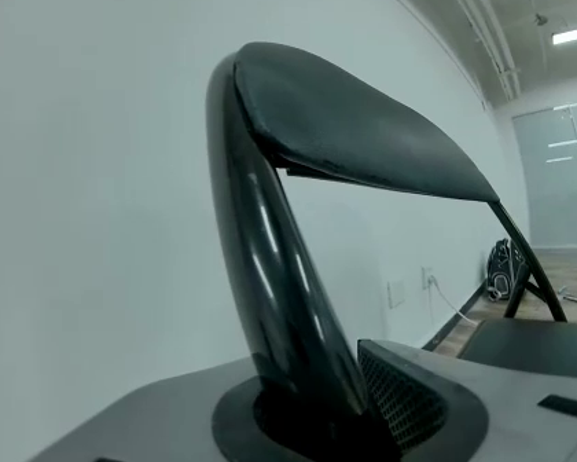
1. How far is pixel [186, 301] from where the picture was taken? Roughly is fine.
Looks like 32 centimeters.
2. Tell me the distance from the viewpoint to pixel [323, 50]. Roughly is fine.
It's roughly 49 centimeters from the lens.
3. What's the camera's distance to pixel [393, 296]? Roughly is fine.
Pixel [393, 296] sits about 51 centimeters away.
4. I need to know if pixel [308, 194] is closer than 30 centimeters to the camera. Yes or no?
No.
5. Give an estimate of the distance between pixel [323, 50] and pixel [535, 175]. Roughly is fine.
approx 364 centimeters
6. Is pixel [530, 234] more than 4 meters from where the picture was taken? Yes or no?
No.
